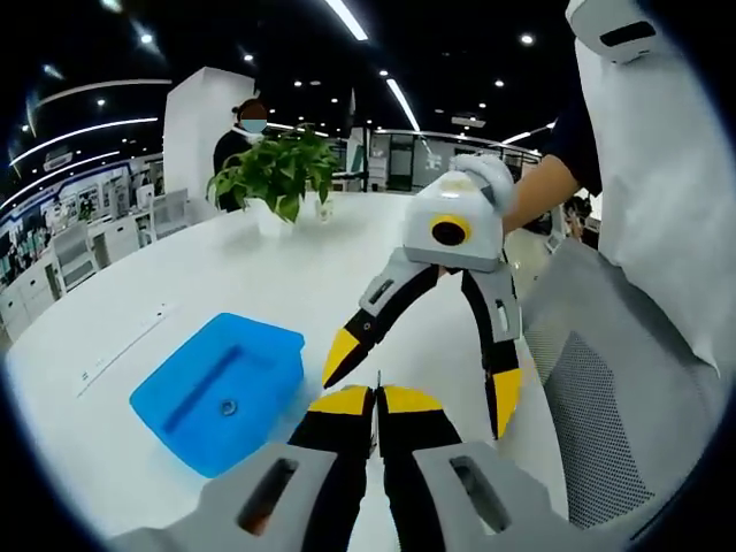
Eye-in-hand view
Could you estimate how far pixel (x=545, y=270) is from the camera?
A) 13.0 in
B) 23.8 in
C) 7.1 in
A) 13.0 in
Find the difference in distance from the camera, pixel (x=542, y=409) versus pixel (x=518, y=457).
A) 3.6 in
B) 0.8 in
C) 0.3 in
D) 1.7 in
D) 1.7 in
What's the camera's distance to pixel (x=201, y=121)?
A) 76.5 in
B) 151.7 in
A) 76.5 in
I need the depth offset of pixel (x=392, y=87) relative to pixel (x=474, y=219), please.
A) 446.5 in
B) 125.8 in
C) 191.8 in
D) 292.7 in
B) 125.8 in
